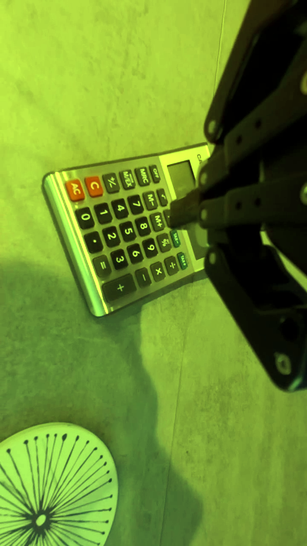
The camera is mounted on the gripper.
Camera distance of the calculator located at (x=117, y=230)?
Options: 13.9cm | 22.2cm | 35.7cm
22.2cm
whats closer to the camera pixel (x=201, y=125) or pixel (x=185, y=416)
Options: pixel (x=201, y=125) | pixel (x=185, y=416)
pixel (x=185, y=416)
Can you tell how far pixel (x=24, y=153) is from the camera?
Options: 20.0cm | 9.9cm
20.0cm
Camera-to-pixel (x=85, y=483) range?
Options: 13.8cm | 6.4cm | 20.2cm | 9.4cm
20.2cm
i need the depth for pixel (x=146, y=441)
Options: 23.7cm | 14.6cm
23.7cm
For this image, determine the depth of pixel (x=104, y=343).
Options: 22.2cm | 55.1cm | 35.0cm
22.2cm
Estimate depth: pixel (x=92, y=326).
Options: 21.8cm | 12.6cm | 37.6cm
21.8cm
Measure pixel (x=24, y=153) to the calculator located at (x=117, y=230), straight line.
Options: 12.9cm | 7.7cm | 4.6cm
7.7cm
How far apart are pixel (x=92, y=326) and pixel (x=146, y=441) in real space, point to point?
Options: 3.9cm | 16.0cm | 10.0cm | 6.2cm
10.0cm
